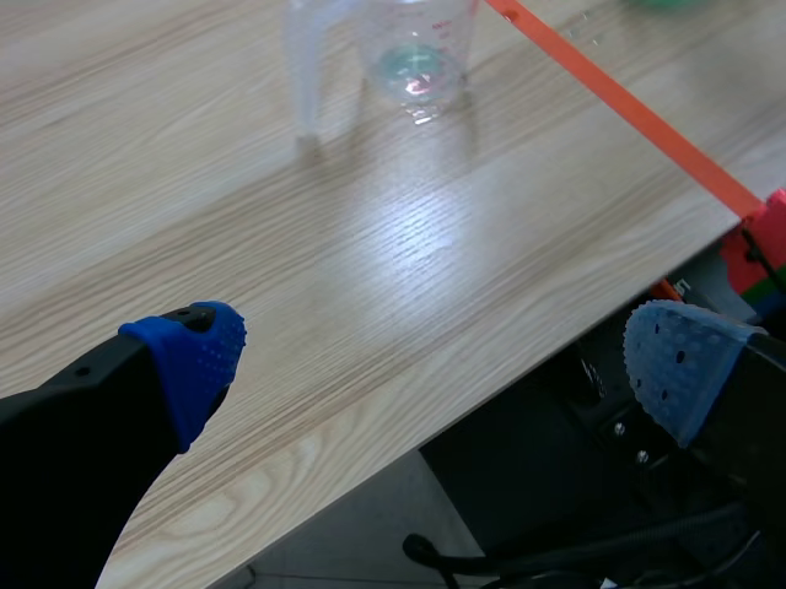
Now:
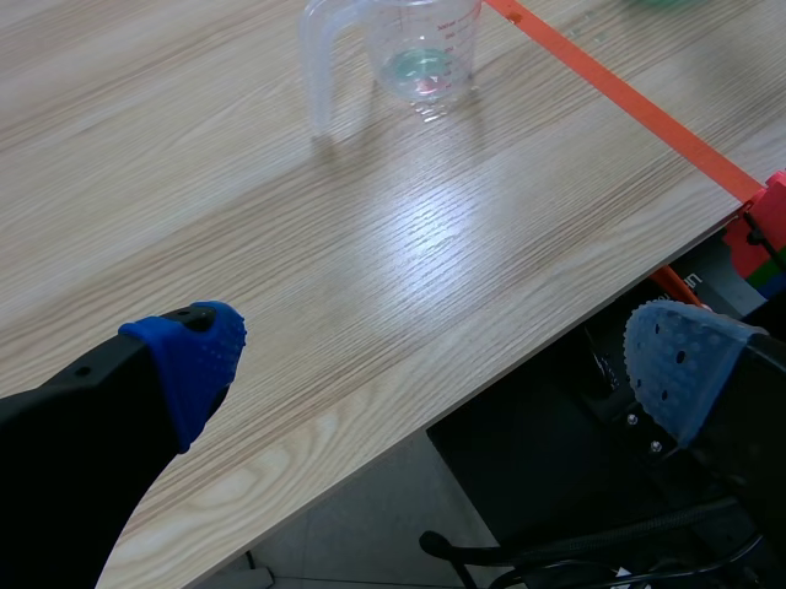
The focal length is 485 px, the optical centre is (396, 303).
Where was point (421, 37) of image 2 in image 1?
[414, 33]
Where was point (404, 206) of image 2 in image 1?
[394, 214]
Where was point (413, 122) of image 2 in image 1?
[403, 123]
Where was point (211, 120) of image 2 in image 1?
[190, 116]
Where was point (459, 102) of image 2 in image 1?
[452, 104]
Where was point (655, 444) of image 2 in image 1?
[641, 454]
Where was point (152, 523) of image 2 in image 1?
[123, 553]
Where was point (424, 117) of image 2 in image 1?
[415, 118]
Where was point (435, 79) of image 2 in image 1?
[427, 78]
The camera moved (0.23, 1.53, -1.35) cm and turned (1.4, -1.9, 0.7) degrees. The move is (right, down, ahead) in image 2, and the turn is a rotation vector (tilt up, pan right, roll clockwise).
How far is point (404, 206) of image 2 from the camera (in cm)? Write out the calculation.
Match in image 1: (394, 214)
Lens distortion: small
Corrected for the turn = (394, 214) rotated by (-1.4, 1.9, -0.7) degrees = (409, 226)
Disparity in y = 226 - 206 = 20 px
Pixels from centre = 226 - 303 = -77 px
Depth = (focal length · move down - pixels from centre · move ahead) / disparity = (485 · 1.53 - (-77) · (-1.35)) / 20 = (742.05 - 103.95) / 20 = 638.1 / 20 = 31.9 cm
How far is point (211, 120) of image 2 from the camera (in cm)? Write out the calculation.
Match in image 1: (190, 116)
Lens distortion: small
Corrected for the turn = (190, 116) rotated by (-1.4, 1.9, -0.7) degrees = (208, 134)
Disparity in y = 134 - 120 = 14 px
Pixels from centre = 134 - 303 = -169 px
Depth = (focal length · move down - pixels from centre · move ahead) / disparity = (485 · 1.53 - (-169) · (-1.35)) / 14 = (742.05 - 228.15) / 14 = 513.9 / 14 = 36.7 cm
